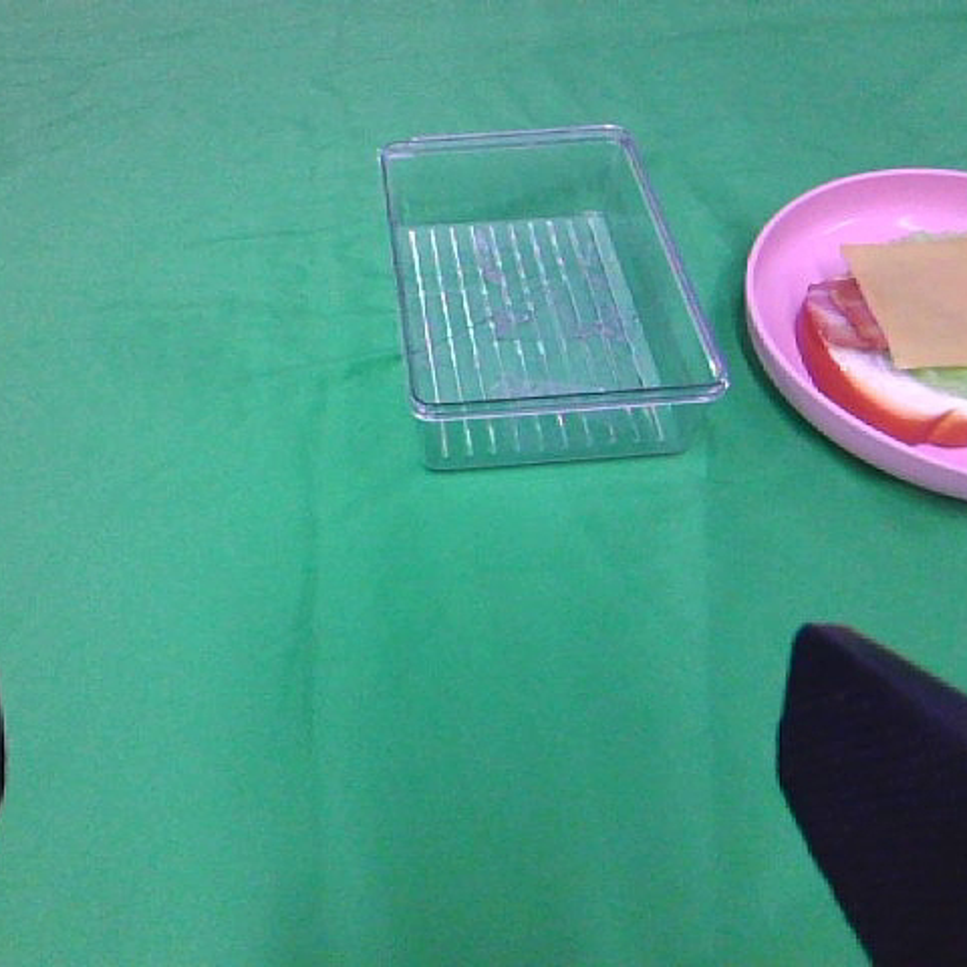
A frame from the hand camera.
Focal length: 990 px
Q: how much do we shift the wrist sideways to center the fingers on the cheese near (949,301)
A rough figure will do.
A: 27 cm to the right, approximately.
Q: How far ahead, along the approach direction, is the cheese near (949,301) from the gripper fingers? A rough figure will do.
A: Roughly 36 cm.
